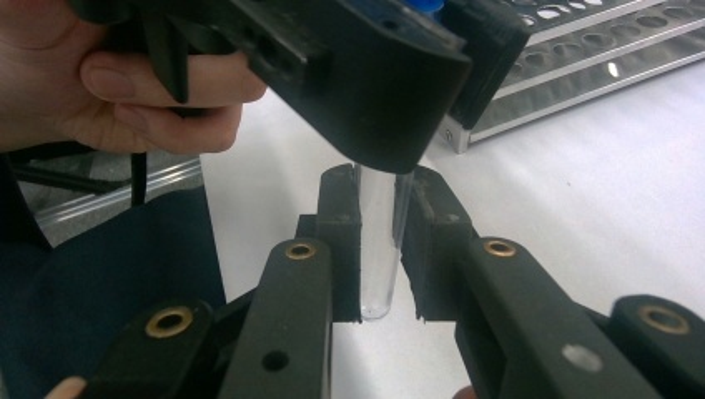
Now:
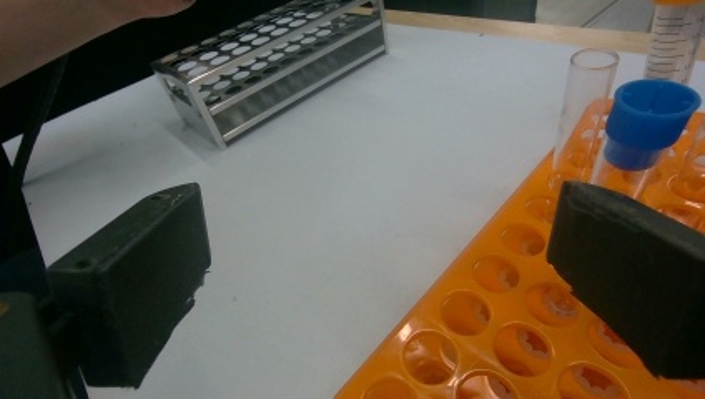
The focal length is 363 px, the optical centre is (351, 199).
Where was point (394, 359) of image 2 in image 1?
out of view
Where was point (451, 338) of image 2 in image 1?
out of view
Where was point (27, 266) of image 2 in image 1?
[186, 224]
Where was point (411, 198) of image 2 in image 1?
out of view
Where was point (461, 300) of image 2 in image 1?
out of view
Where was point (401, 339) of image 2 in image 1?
out of view
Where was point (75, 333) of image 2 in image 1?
on the gripper
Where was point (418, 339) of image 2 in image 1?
out of view
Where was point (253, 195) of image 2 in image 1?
hidden
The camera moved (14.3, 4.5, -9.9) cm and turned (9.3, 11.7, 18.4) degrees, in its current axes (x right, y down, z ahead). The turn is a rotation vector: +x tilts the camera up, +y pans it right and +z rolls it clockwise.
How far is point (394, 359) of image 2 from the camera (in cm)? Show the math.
In image 1: out of view, so can't triangulate
Estimated depth: about 12.9 cm
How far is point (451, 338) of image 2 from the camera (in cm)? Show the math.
In image 1: out of view, so can't triangulate
Estimated depth: about 13.1 cm
